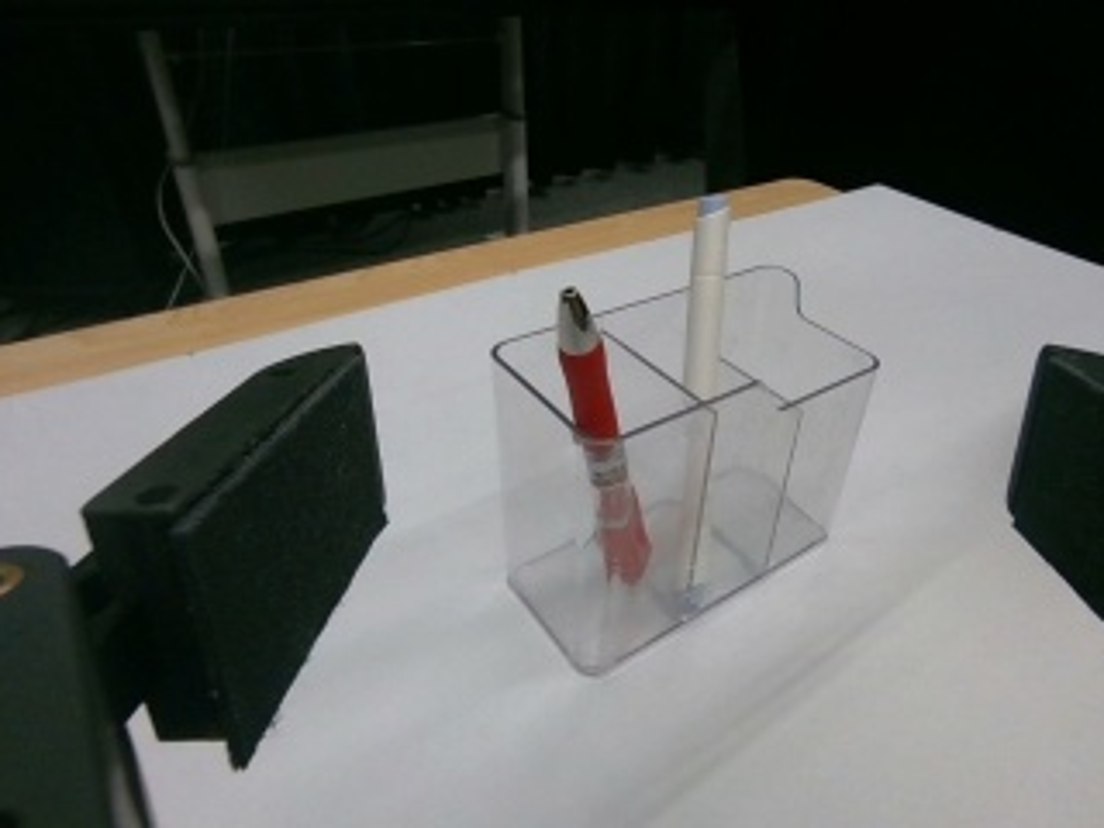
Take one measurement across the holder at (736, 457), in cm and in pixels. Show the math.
True size ≈ 13.4 cm
Edge pixels: (505, 521), (859, 417)
Size in pixels = √((859 − 505)² + (521 − 417)²) = 369 px
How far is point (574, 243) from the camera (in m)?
0.607
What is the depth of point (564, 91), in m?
2.465
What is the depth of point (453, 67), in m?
2.120
